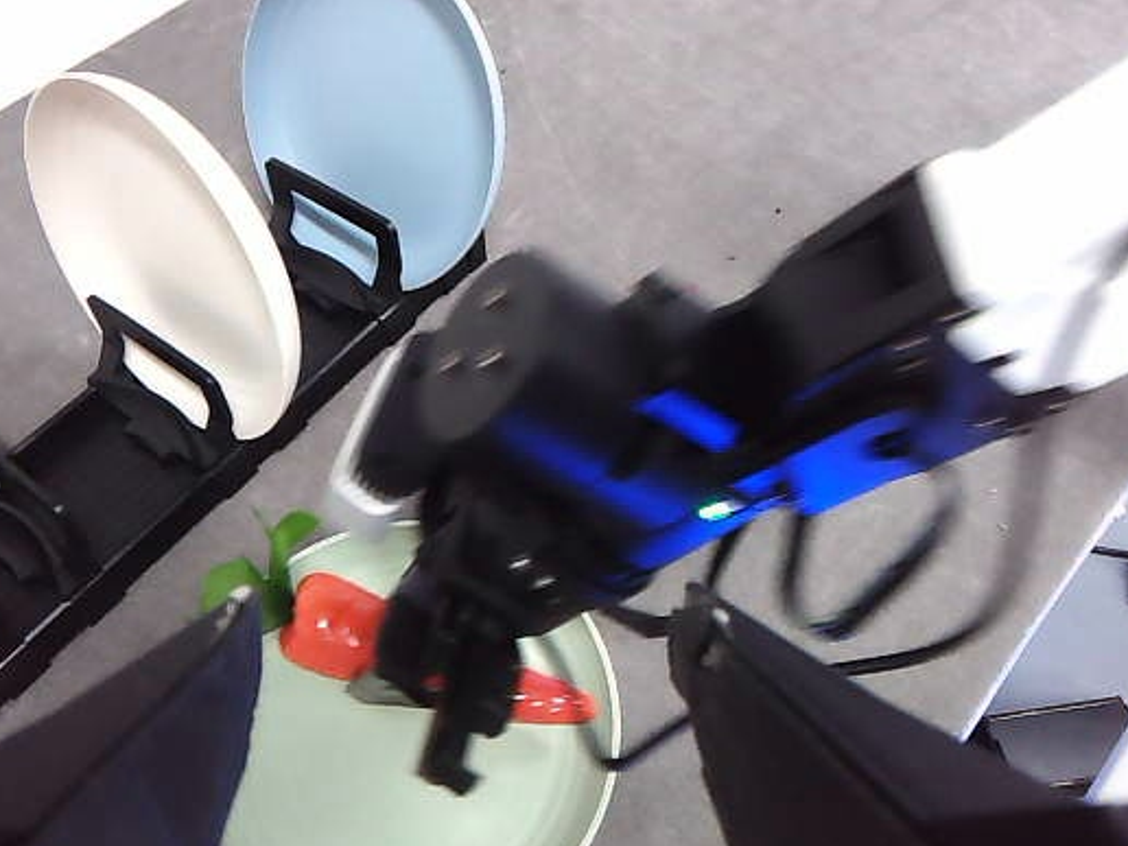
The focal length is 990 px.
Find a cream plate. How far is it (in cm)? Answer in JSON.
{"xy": [162, 243], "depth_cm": 54.1}
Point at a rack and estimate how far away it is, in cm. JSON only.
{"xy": [18, 549], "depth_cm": 52.8}
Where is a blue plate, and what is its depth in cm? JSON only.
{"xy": [366, 81], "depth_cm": 59.1}
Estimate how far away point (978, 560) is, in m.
0.498
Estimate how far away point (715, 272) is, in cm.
62.8
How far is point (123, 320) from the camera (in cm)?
54.8
